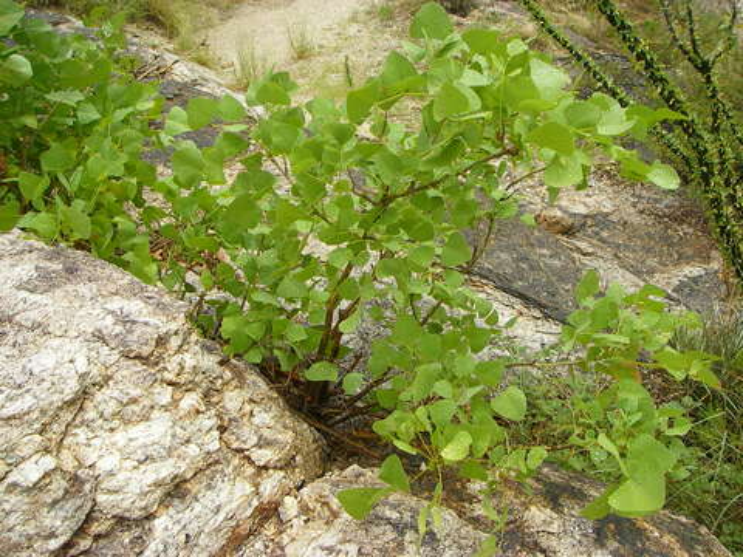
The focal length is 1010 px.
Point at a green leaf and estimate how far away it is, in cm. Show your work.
Location: (640, 495)
Endpoints: (610, 505), (664, 488)
Apparent size = sqrt((664 - 610)^2 + (505 - 488)^2) = 57 px
Physical size: about 6.0 cm
Depth = focal length * physical size / apparent size = 1010 * 6.0 / 57 = 106.3 cm
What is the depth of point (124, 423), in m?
1.159
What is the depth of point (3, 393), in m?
1.121
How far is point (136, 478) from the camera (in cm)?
113.8
